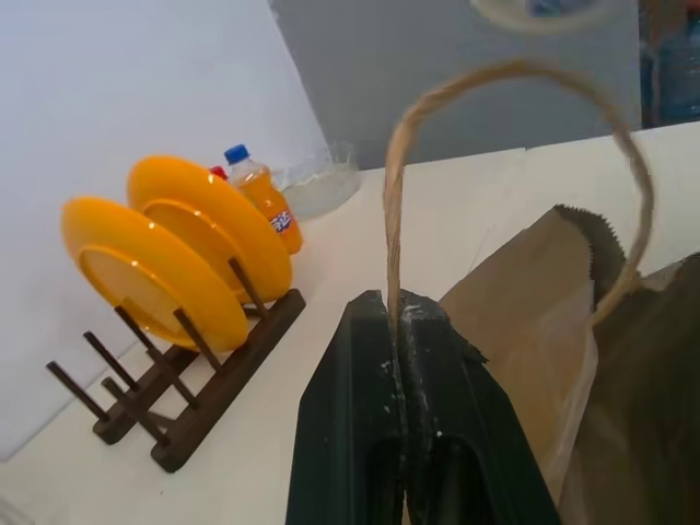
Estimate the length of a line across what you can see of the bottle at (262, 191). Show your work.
Real size ≈ 14.1 cm
Edges: (228, 150), (301, 236)
Size in the image = √((301 - 228)² + (236 - 150)²) = 113 px
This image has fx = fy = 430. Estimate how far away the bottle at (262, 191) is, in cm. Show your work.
Depth = focal length · real size / size in the image = 430 · 14.1 / 113 = 53.7 cm
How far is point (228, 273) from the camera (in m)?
0.407
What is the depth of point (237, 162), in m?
0.514
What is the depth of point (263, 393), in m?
0.374
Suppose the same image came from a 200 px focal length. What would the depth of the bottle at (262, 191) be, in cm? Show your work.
Depth = focal length · real size / size in the image = 200 · 14.1 / 113 = 25.0 cm
